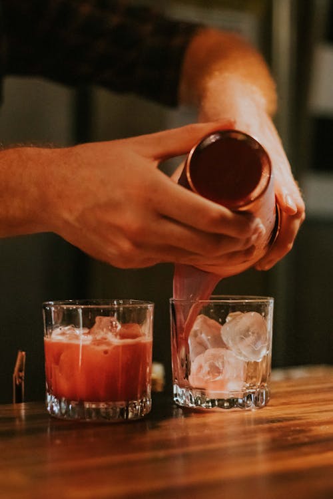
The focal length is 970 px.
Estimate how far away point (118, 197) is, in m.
0.66
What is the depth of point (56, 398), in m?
0.75
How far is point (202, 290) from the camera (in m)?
0.76
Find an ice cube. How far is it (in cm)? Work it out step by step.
Location: (218, 370)
Edge pixels: (190, 370), (245, 371)
Size in pixels = sqrt((245 - 190)^2 + (371 - 370)^2) = 55 px
Physical size: about 4.3 cm
Depth = focal length * physical size / size in pixels = 970 * 4.3 / 55 = 75.8 cm
